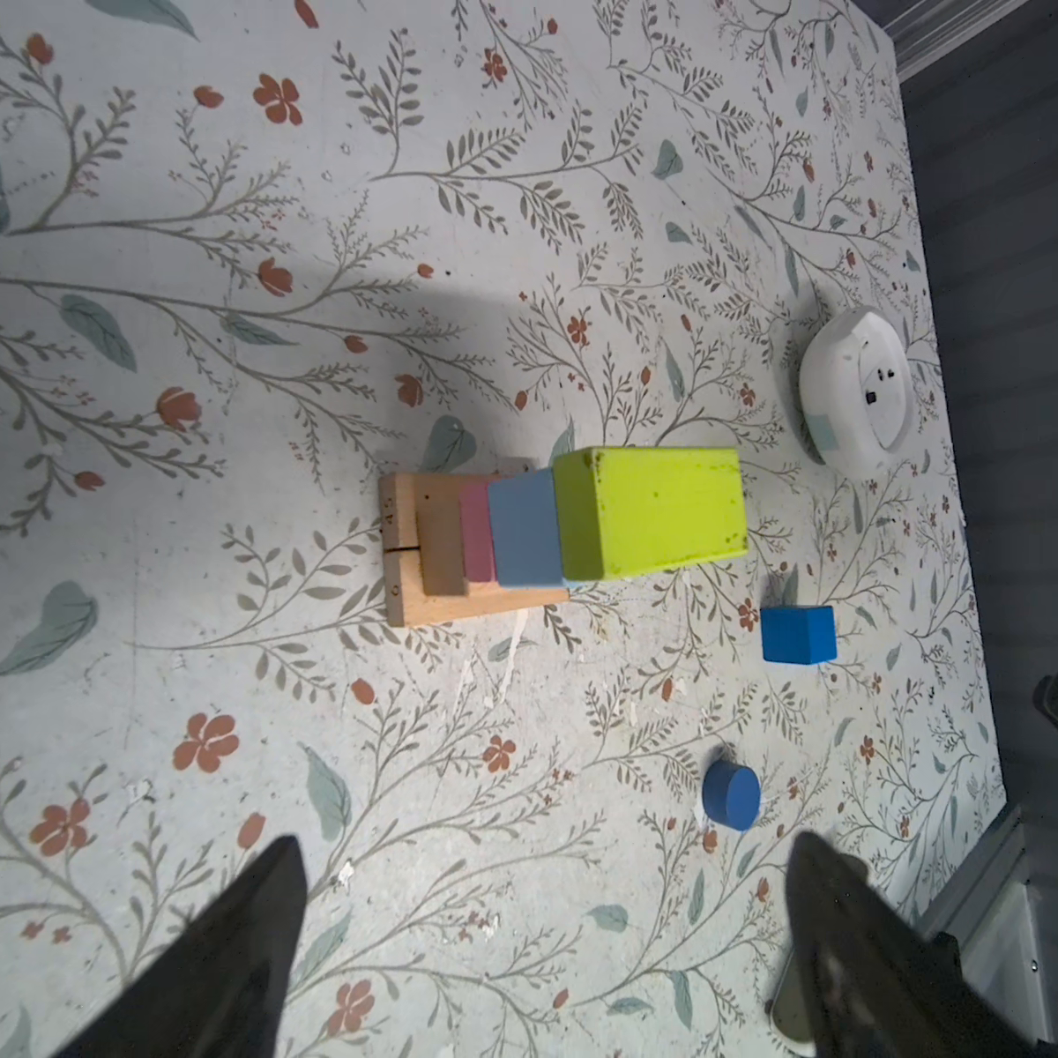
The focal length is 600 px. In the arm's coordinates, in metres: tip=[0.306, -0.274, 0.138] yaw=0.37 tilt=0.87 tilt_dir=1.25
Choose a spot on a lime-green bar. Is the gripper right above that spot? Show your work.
Lime-green bar: pixel (651, 512)
Spot straight below the gripper: (301, 754)
Error right in the picture ~ 0.049 m
Error up in the picture ~ 0.063 m
Picture right, in the arm's axes = (cos(yaw), sin(yaw)) = (cos(0.37), sin(0.37)) = (0.932, 0.362)
Picture up, in the arm's axes = (-sin(yaw), cos(yaw)) = (-0.362, 0.932)
Move = error right * picture right + error up * picture up = 0.049 * (0.932, 0.362) + 0.063 * (-0.362, 0.932) = (0.023, 0.076) m
Goal = tip + move = (0.306, -0.274) + (0.023, 0.076) = (0.329, -0.198) m
Length of the move = sqrt(0.023**2 + 0.076**2) = 0.079 m
Lined up (within 0.02 m)? 0.079 >= 0.02, so no
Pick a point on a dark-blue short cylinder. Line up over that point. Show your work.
Dark-blue short cylinder: pixel (730, 796)
Spot straight below the gripper: (301, 754)
Error right in the picture ~ 0.207 m
Error up in the picture ~ -0.039 m
Picture right, in the arm's axes = (cos(yaw), sin(yaw)) = (cos(0.37), sin(0.37)) = (0.932, 0.362)
Picture up, in the arm's axes = (-sin(yaw), cos(yaw)) = (-0.362, 0.932)
Move = error right * picture right + error up * picture up = 0.207 * (0.932, 0.362) + (-0.039) * (-0.362, 0.932) = (0.207, 0.039) m
Goal = tip + move = (0.306, -0.274) + (0.207, 0.039) = (0.513, -0.235) m
Length of the move = sqrt(0.207**2 + 0.039**2) = 0.211 m
Lined up before moving (within 0.02 m)? 0.211 >= 0.02, so no
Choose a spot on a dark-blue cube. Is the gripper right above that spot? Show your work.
Dark-blue cube: pixel (798, 633)
Spot straight below the gripper: (301, 754)
Error right in the picture ~ 0.262 m
Error up in the picture ~ 0.037 m
Picture right, in the arm's axes = (cos(yaw), sin(yaw)) = (cos(0.37), sin(0.37)) = (0.932, 0.362)
Picture up, in the arm's axes = (-sin(yaw), cos(yaw)) = (-0.362, 0.932)
Move = error right * picture right + error up * picture up = 0.262 * (0.932, 0.362) + 0.037 * (-0.362, 0.932) = (0.231, 0.129) m
Goal = tip + move = (0.306, -0.274) + (0.231, 0.129) = (0.537, -0.145) m
Length of the move = sqrt(0.231**2 + 0.129**2) = 0.265 m
Lined up (within 0.02 m)? 0.265 >= 0.02, so no
